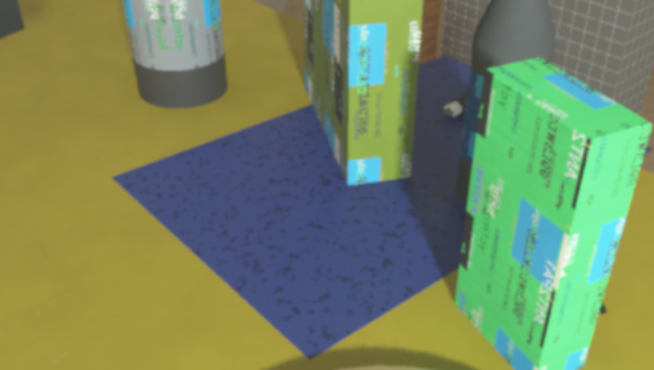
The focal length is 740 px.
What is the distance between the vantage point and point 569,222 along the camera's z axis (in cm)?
36.3

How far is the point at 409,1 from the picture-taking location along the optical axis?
0.54m

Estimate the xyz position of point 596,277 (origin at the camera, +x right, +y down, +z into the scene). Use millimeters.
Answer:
(150, 52, 397)

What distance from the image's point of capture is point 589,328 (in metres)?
0.42

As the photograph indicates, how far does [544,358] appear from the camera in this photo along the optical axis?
1.369 feet

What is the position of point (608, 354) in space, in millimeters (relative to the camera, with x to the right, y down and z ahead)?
(180, 109, 455)

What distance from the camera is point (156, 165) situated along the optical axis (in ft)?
2.12

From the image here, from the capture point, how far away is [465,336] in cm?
47.2

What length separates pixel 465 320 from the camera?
0.48 metres

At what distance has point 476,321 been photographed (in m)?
0.47

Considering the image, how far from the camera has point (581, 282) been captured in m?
0.39
